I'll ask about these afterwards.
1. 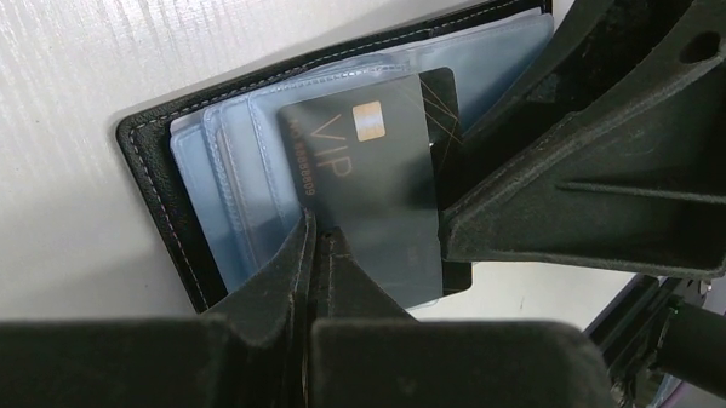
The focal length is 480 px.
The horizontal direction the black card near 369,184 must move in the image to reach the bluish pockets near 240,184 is left.
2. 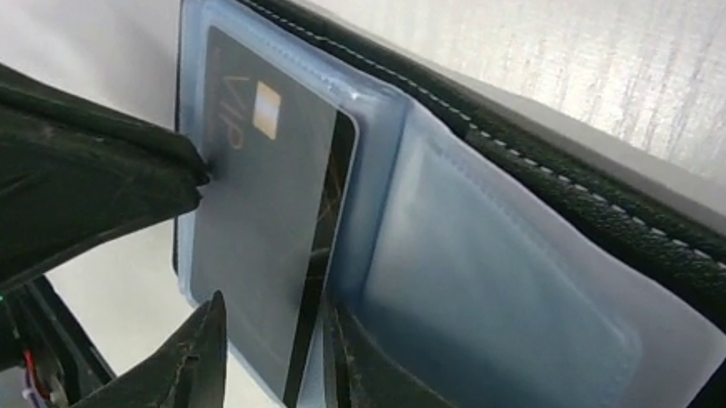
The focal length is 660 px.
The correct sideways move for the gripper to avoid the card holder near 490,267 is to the left.
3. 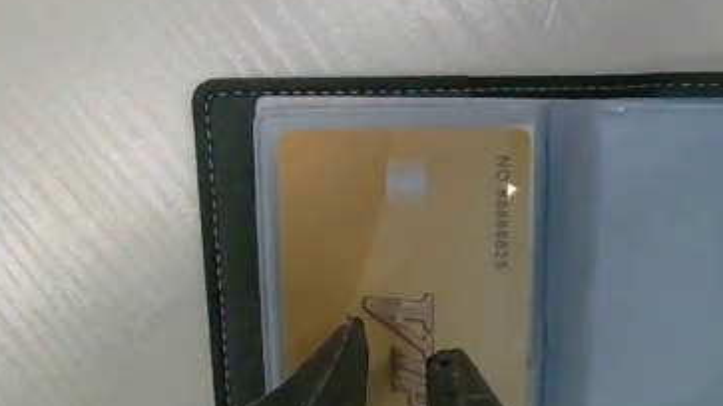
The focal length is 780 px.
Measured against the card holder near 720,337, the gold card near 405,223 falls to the left in the image.
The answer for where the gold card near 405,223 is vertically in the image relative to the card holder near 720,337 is up.
